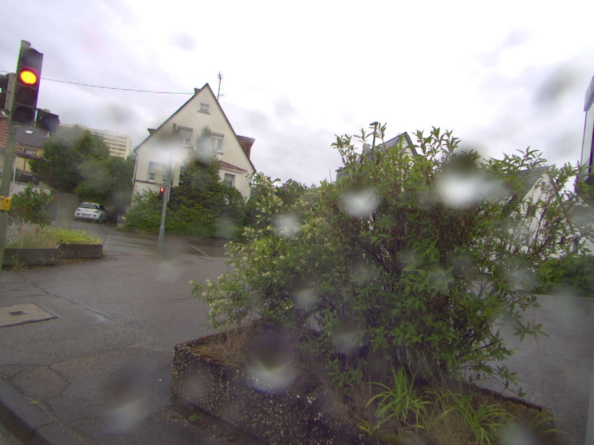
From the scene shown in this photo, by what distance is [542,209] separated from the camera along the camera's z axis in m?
2.12

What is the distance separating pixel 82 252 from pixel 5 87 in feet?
12.7

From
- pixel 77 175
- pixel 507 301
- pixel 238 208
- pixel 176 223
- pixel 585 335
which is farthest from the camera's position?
pixel 77 175

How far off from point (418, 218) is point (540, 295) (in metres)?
0.89

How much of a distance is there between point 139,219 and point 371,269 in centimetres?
2379

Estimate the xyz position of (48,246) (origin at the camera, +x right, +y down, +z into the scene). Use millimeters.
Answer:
(-4918, 455, 7596)

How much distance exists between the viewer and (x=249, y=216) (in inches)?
1069

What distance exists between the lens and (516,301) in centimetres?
221

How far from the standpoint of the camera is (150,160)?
89.0 feet

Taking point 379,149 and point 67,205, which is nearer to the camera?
point 379,149

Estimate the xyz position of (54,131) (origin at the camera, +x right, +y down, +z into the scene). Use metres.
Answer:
(-3.71, -1.34, 5.90)

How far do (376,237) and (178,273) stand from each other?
6783 millimetres

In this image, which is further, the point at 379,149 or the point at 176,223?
the point at 176,223

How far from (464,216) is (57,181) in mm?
44145

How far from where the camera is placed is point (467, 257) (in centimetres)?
190

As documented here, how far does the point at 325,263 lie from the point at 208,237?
23.0 meters

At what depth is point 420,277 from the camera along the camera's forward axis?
6.44ft

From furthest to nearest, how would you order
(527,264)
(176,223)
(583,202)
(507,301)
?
(176,223) > (527,264) > (507,301) > (583,202)

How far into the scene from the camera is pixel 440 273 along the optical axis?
6.40 ft

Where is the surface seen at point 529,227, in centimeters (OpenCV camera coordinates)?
(153, 3, 233)

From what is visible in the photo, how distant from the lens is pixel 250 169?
28767mm

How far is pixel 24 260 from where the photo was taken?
6957mm

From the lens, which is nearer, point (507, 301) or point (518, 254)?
point (507, 301)
